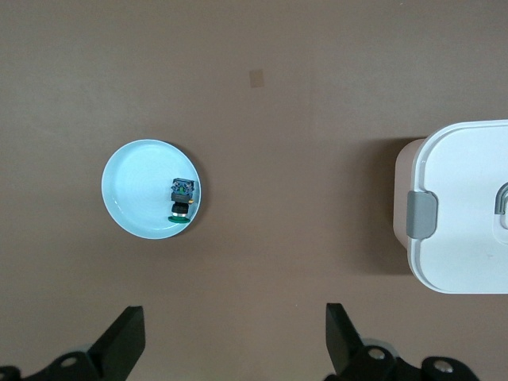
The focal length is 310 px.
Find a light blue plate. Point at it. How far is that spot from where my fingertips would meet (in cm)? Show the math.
Where the fingertips would meet: at (237, 310), depth: about 16.4 cm
Light blue plate: at (140, 172), depth: about 57.3 cm
Ahead = object depth - fingertip depth = 57.3 - 16.4 = 40.9 cm
Right of the fingertips: about -20.7 cm
Down from the fingertips: about -10.2 cm
Total distance = sqrt(ahead^2 + right^2 + down^2) = sqrt(40.9^2 + (-20.7)^2 + (-10.2)^2) = 47.0 cm
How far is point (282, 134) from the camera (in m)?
0.548
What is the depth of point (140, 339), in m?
0.146
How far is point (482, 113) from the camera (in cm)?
52.4
